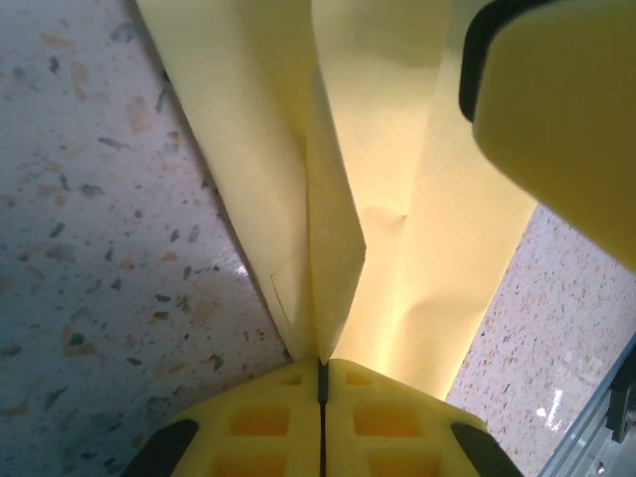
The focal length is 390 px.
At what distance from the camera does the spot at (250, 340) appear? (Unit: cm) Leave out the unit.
8.1
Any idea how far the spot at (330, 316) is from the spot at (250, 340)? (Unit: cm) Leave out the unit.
1.8
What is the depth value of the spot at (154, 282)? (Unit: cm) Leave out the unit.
6.6
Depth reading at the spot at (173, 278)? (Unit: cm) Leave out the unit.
6.8
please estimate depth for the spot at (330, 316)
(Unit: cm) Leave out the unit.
8.6
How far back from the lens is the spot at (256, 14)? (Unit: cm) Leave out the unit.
6.4
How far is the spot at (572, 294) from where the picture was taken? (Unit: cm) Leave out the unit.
19.7
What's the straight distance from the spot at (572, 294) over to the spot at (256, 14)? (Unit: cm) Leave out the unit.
20.5
